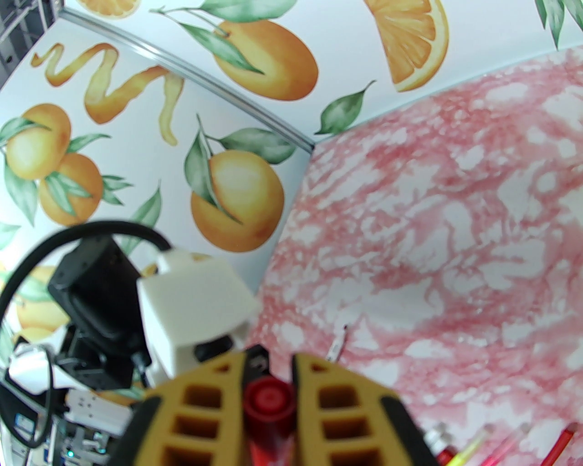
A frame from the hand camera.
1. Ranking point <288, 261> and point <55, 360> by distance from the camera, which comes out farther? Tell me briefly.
Point <288, 261>.
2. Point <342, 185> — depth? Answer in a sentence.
I'd say 24.7 in.
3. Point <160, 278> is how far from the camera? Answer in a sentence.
The camera is 4.2 in from point <160, 278>.
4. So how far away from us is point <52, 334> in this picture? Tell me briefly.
Looks like 22.5 in.
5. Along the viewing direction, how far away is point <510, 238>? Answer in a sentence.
It's 10.2 in away.
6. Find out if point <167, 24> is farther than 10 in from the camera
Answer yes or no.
Yes.
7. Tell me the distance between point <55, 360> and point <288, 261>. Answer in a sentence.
It comes to 20.9 in.
